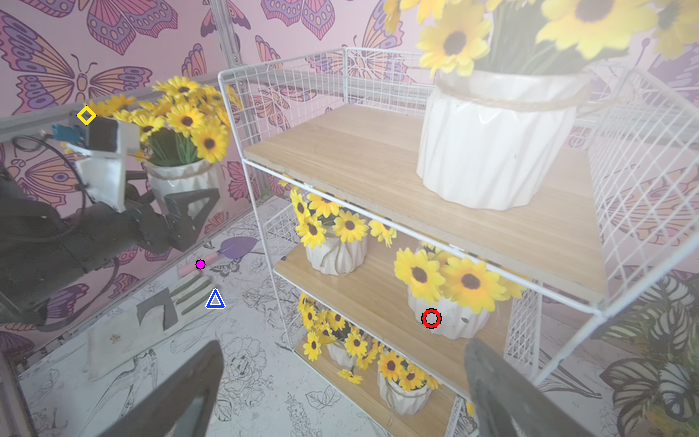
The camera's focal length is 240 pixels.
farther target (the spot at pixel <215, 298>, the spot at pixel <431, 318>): The spot at pixel <215, 298>.
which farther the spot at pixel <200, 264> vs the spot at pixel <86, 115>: The spot at pixel <200, 264>.
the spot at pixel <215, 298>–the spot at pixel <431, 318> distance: 53.9 cm.
